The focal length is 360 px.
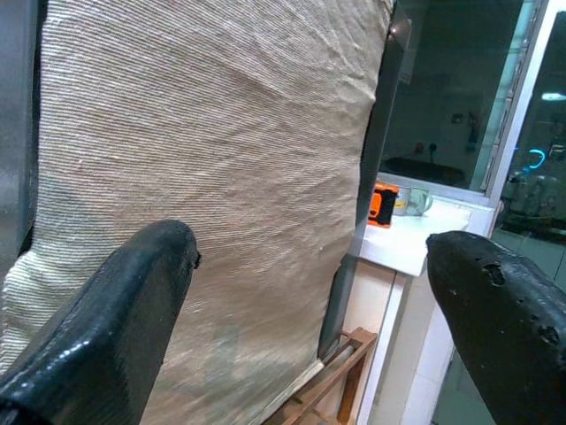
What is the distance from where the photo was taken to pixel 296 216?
0.997ft

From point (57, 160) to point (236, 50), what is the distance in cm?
11.4

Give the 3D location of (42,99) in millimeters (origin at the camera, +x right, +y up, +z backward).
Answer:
(-107, 48, -157)

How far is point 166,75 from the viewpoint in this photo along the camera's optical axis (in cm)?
18.1

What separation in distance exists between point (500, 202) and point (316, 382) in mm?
777

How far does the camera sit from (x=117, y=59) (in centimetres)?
16.4

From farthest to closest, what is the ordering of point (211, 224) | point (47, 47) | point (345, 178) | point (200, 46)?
1. point (345, 178)
2. point (211, 224)
3. point (200, 46)
4. point (47, 47)

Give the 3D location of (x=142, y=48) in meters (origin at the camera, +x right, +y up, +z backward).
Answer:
(-0.068, 0.077, -0.169)

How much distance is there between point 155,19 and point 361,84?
23.1cm

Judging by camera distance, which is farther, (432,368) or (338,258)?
(432,368)

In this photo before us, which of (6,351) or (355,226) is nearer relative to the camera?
(6,351)

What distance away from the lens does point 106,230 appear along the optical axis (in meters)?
0.177

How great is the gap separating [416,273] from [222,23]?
47.6 cm

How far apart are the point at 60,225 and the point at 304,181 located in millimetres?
184

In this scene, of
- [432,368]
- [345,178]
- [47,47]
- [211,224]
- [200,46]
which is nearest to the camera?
[47,47]

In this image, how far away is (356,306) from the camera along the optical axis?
61.9 cm

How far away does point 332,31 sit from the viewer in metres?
0.283

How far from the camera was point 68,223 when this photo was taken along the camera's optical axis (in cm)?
16.8

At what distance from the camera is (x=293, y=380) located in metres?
0.392

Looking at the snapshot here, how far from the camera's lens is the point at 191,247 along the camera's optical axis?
0.096 metres

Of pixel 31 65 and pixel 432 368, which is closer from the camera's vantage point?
pixel 31 65

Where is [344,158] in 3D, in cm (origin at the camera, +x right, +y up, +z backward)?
(6.1, 5.1, -35.9)

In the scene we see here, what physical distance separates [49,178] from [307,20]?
0.196 m
